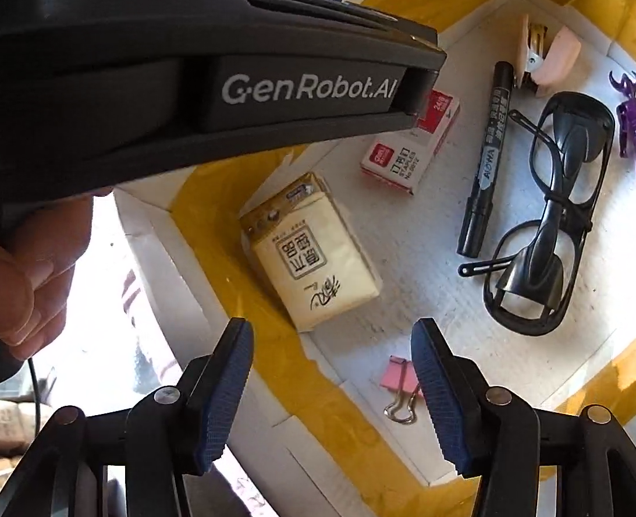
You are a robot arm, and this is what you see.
depth from camera for the surface at column 576, row 6
Report lengths in inches. Answer: around 6 inches
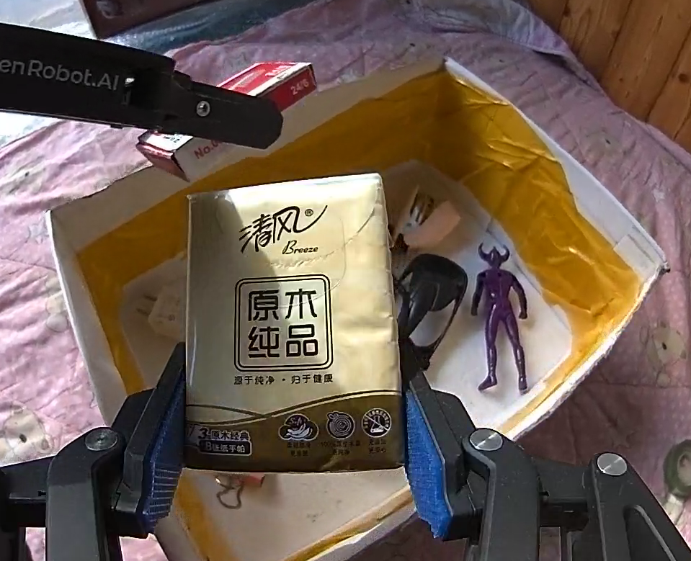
depth from camera for the surface at column 452, row 302
Report lengths in inches. Answer: around 13 inches
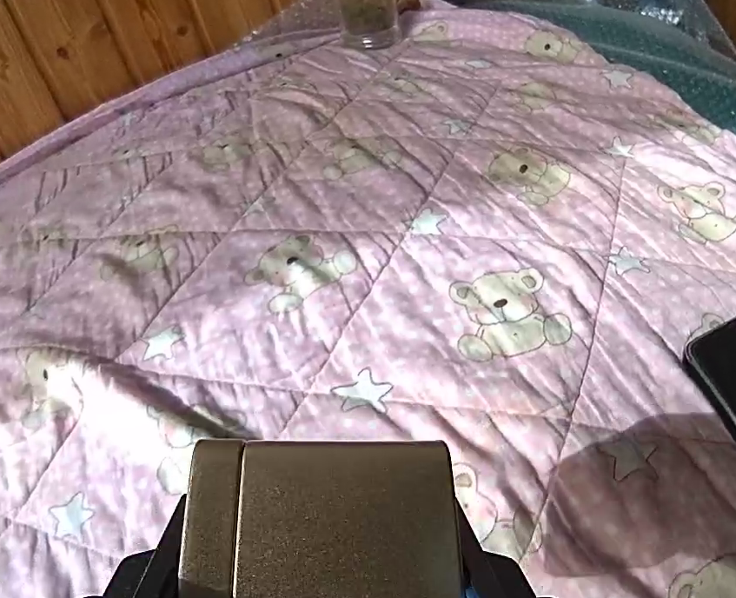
depth from camera for the surface at column 536, row 556
Report lengths in inches. Answer: around 7 inches
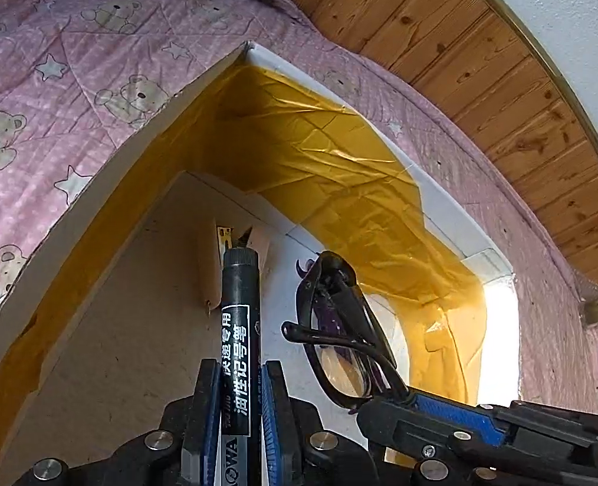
depth from camera for the surface at column 183, row 341
Report lengths in inches. Answer: around 8 inches
